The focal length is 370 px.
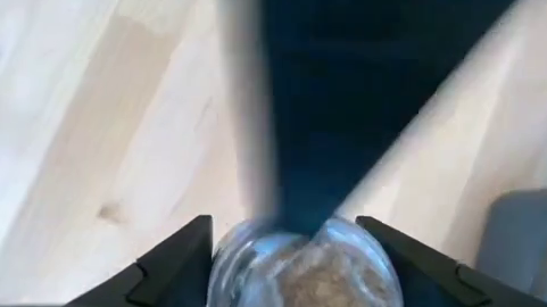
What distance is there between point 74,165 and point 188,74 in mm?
97

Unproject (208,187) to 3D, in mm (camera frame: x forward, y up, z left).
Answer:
(249, -23, 44)

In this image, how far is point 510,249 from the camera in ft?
0.881

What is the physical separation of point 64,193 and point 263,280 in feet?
0.681

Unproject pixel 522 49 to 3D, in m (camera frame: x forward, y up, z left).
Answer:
(0.299, 0.080, -0.192)

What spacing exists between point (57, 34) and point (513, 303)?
27.9cm

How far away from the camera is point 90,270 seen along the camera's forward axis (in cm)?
23.1

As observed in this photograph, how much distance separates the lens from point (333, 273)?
7.7 cm

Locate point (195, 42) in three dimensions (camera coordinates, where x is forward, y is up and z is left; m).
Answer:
(0.258, 0.077, 0.055)

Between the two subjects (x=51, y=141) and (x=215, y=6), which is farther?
(x=215, y=6)

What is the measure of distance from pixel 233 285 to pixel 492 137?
0.276 meters

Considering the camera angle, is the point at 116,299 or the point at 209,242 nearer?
the point at 116,299

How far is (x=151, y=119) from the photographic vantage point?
248 mm

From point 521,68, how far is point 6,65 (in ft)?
1.220

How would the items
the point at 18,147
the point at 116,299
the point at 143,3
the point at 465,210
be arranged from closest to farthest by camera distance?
the point at 116,299
the point at 18,147
the point at 143,3
the point at 465,210

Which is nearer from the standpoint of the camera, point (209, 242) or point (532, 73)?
point (209, 242)

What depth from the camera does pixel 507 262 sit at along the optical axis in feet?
0.874

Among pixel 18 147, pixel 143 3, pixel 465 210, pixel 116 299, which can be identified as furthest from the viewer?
pixel 465 210

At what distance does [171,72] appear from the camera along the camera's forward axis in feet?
0.830

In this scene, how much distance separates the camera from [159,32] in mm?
254

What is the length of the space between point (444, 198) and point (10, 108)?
30.7 centimetres

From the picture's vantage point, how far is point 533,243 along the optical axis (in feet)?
0.834

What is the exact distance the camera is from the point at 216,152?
253 mm
